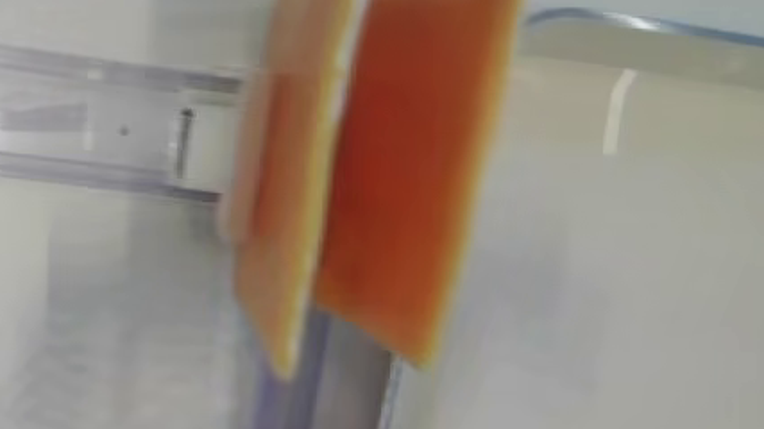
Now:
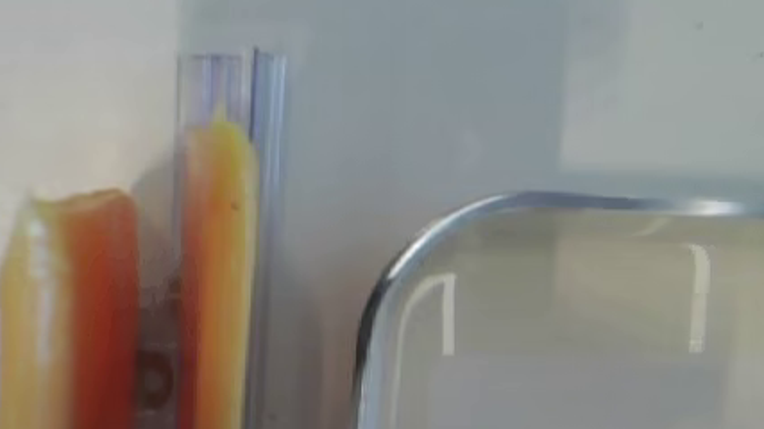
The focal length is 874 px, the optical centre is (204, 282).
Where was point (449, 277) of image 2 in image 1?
hidden
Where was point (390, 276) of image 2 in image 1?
hidden
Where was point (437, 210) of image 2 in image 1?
hidden
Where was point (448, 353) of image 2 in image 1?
hidden
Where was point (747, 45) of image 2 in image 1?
out of view
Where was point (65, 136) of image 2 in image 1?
out of view
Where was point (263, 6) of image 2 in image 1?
out of view
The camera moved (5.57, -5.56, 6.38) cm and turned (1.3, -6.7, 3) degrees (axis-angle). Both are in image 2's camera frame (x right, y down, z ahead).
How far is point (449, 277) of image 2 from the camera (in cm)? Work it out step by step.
Same point in image 1: hidden, so can't triangulate
Depth: about 18.3 cm
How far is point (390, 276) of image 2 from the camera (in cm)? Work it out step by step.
Same point in image 1: hidden, so can't triangulate
Depth: about 18.1 cm
